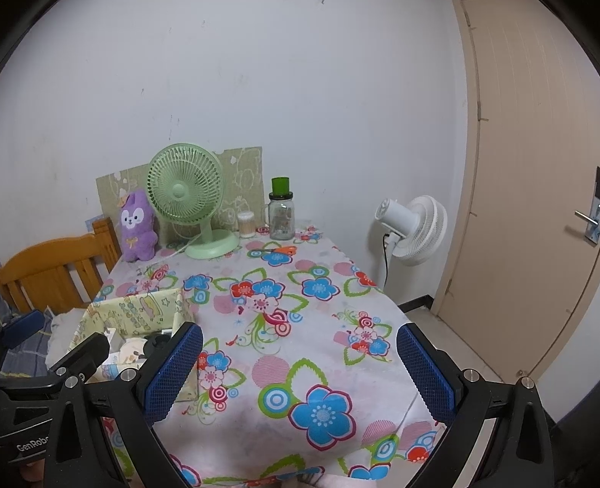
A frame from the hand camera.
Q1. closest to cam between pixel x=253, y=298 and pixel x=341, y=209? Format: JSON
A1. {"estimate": "pixel x=253, y=298"}

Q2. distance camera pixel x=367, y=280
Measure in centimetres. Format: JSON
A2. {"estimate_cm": 51.9}

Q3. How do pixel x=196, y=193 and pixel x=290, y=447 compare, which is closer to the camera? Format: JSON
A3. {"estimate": "pixel x=290, y=447"}

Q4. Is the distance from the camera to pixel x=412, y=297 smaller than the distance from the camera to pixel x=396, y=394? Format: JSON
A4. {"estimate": false}

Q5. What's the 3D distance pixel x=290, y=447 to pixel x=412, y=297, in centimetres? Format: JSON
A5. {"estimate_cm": 132.3}

